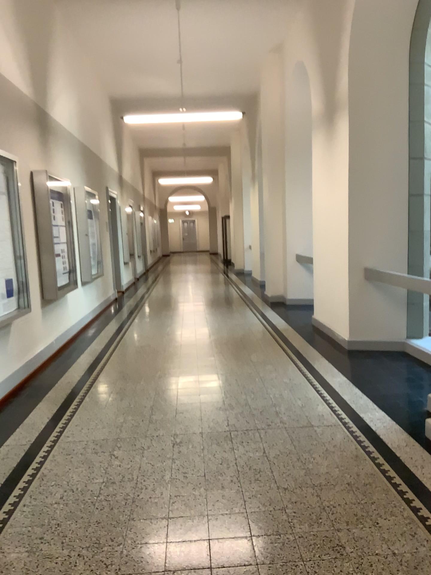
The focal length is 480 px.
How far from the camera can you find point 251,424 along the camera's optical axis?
3533 mm

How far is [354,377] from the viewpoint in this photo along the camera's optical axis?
444cm

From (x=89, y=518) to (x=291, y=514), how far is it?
1025 mm

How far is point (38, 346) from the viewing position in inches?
194

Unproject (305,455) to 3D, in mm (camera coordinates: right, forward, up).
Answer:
(558, 3016, -1067)

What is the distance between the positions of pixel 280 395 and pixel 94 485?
184cm

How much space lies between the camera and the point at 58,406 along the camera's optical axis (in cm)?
406

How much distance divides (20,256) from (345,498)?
141 inches

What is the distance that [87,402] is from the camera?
4.14 meters

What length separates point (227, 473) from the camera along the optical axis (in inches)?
112

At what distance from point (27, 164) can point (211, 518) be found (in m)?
3.76

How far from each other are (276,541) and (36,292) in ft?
11.7

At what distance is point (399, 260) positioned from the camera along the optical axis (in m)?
4.78

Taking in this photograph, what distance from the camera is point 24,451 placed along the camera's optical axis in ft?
10.6

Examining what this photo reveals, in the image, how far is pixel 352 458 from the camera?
2.96m

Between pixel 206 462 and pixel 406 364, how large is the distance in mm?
2621

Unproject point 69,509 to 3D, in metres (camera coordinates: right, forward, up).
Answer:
(-0.77, 2.53, -1.18)

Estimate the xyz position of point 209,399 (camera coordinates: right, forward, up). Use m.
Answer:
(-0.06, 4.07, -0.96)
